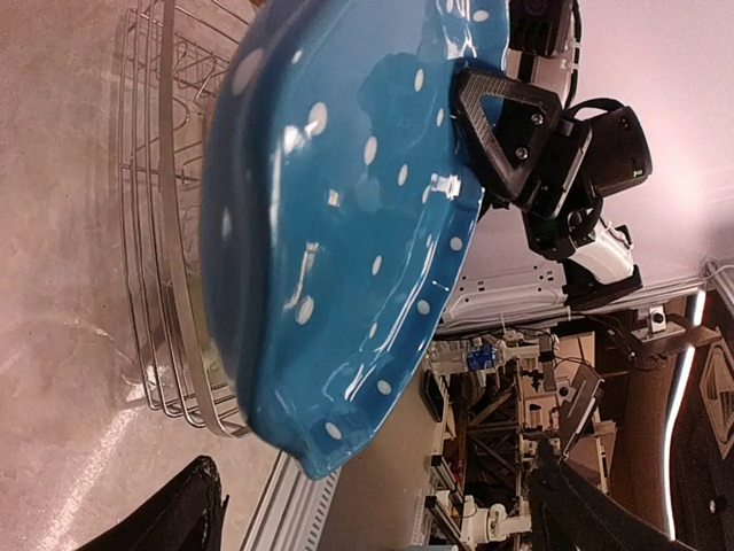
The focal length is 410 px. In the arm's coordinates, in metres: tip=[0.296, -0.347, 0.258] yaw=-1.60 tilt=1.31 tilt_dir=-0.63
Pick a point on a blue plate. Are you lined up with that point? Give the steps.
Blue plate: pixel (379, 186)
Spot straight below the gripper: (34, 432)
Error right in the image ≈ 0.009 m
Error up in the image ≈ 0.097 m
Image right, in the arm's axes = (cos(yaw), sin(yaw)) = (cos(-1.60), sin(-1.60)) = (-0.029, -1.000)
Image up, in the arm's axes = (-sin(yaw), cos(yaw)) = (1.000, -0.029)
Move = error right × image right + error up × image up = 0.009 × (-0.029, -1.000) + 0.097 × (1.000, -0.029) = (0.097, -0.012) m
New position = tip + move = (0.296, -0.347) + (0.097, -0.012) = (0.393, -0.359) m
Length of the move = √(0.097² + (-0.012)²) = 0.098 m
Lined up (within 0.02 m)? 0.098 ≥ 0.02, so no
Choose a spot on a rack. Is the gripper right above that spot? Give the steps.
Rack: pixel (166, 157)
Spot straight below the gripper: (34, 432)
Error right in the image ≈ -0.002 m
Error up in the image ≈ 0.170 m
Image right, in the arm's axes = (cos(yaw), sin(yaw)) = (cos(-1.60), sin(-1.60)) = (-0.029, -1.000)
Image up, in the arm's axes = (-sin(yaw), cos(yaw)) = (1.000, -0.029)
Move = error right × image right + error up × image up = -0.002 × (-0.029, -1.000) + 0.170 × (1.000, -0.029) = (0.170, -0.003) m
New position = tip + move = (0.296, -0.347) + (0.170, -0.003) = (0.466, -0.350) m
Length of the move = √(0.170² + (-0.003)²) = 0.170 m
Lined up (within 0.02 m)? 0.170 ≥ 0.02, so no
